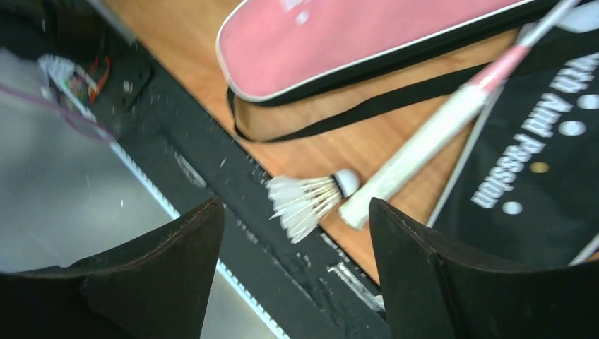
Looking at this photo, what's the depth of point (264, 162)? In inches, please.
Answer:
13 inches
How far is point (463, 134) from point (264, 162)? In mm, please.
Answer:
199 millimetres
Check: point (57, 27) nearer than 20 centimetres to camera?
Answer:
no
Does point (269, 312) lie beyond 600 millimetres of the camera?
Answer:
no
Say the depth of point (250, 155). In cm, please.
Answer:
34 centimetres
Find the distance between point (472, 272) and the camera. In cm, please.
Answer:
6 centimetres
